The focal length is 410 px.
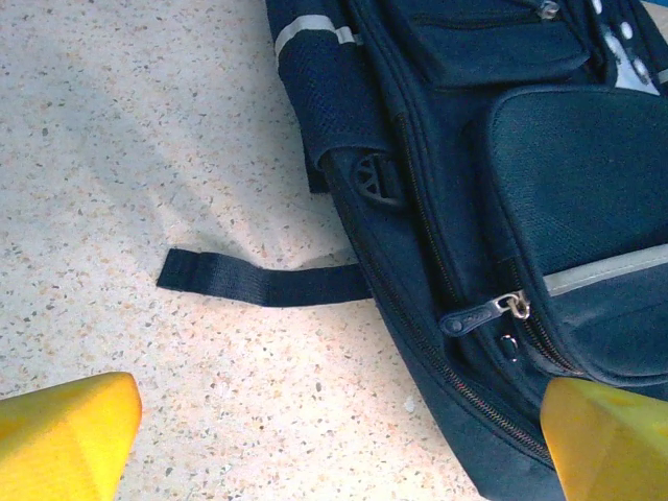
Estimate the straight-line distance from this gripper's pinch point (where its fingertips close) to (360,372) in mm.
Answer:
179

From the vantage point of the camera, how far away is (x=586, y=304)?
0.18m

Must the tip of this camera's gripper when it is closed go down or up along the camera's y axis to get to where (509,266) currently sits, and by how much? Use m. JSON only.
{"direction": "up", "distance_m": 0.027}

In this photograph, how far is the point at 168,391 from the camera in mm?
232

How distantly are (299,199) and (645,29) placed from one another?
0.38 m

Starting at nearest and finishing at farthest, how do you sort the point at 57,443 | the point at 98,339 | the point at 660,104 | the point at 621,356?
1. the point at 57,443
2. the point at 621,356
3. the point at 98,339
4. the point at 660,104

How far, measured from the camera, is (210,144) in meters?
0.28

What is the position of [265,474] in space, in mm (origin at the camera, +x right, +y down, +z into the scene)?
(-40, 131, 235)

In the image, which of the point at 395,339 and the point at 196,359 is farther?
the point at 196,359

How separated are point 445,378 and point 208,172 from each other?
7.64 inches

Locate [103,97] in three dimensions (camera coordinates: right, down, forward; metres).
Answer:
(-0.152, -0.100, 0.265)

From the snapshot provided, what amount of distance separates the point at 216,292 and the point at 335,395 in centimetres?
9.9

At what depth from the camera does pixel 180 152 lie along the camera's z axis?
269 millimetres

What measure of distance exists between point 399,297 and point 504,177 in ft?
0.25

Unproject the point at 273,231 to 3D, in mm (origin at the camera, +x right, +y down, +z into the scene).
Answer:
(-40, -13, 273)

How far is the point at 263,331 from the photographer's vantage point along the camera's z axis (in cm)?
25.5

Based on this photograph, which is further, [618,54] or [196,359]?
[618,54]

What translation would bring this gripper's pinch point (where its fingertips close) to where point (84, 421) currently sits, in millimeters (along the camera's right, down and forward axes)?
(-48, -2, -17)

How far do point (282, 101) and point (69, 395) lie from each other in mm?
261

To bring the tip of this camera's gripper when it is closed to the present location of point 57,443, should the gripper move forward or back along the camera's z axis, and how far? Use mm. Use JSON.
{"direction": "back", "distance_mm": 24}

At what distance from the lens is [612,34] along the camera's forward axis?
302mm

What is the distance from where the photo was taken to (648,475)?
6.3 centimetres

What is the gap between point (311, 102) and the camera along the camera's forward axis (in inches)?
8.78

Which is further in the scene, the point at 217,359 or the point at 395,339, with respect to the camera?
the point at 217,359

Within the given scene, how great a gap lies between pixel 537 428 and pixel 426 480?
0.10 m

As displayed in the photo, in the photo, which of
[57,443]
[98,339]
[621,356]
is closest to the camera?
[57,443]

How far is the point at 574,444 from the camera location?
8.2cm
